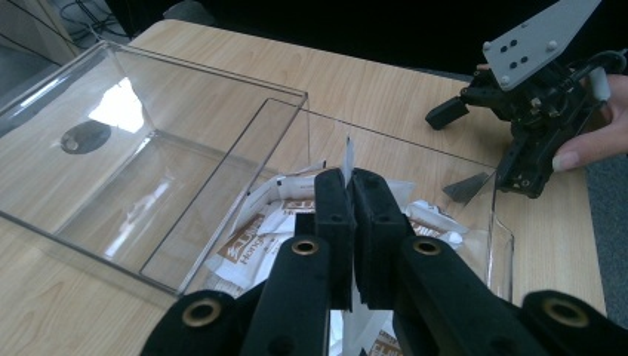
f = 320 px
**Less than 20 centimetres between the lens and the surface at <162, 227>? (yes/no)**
No.

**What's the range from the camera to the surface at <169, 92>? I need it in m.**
0.284 metres.

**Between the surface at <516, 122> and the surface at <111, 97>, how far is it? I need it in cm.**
35.5 centimetres.

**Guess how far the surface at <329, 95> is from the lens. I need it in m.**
0.390 metres.

